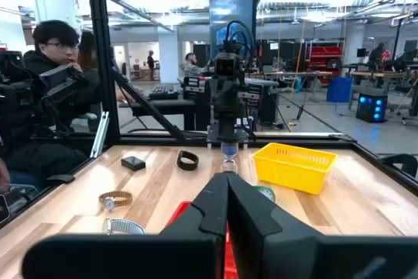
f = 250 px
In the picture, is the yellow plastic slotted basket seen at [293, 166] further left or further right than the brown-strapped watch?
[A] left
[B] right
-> B
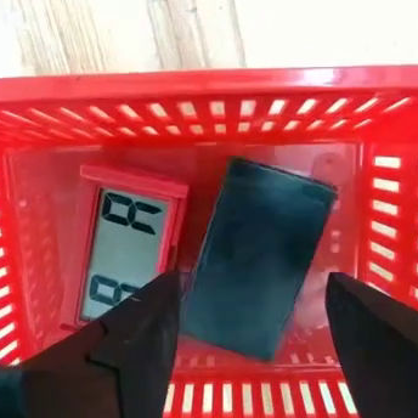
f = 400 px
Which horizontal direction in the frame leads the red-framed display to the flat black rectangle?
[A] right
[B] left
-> A
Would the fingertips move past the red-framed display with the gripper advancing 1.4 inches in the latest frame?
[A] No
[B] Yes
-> B
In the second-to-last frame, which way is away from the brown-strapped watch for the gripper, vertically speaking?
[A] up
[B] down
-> A
